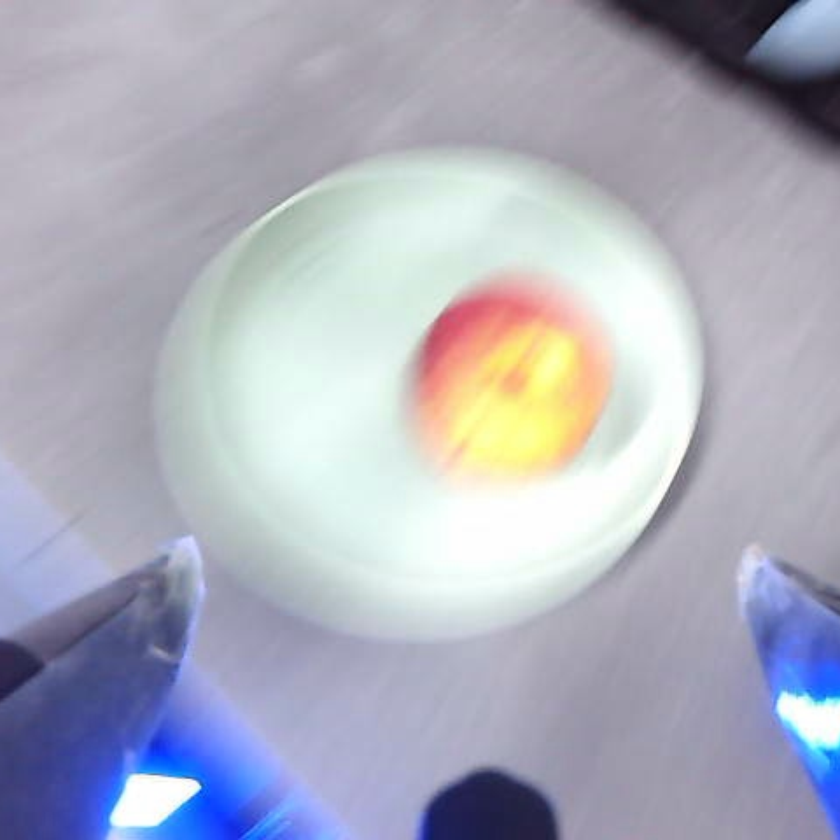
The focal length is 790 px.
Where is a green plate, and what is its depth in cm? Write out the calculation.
Position in the image: (280, 508)
Edges: (224, 564), (643, 225)
Apparent size = √((643 - 224)² + (564 - 225)²) = 539 px
Actual size ≈ 23.1 cm
Depth = focal length · actual size / apparent size = 790 · 23.1 / 539 = 33.9 cm
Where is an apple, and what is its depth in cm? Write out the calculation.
Position in the image: (517, 377)
Edges: (467, 478), (550, 294)
Apparent size = √((550 - 467)² + (478 - 294)²) = 202 px
Actual size ≈ 7.0 cm
Depth = focal length · actual size / apparent size = 790 · 7.0 / 202 = 27.4 cm
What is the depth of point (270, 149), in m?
0.375
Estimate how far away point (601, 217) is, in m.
0.360
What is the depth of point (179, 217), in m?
0.363
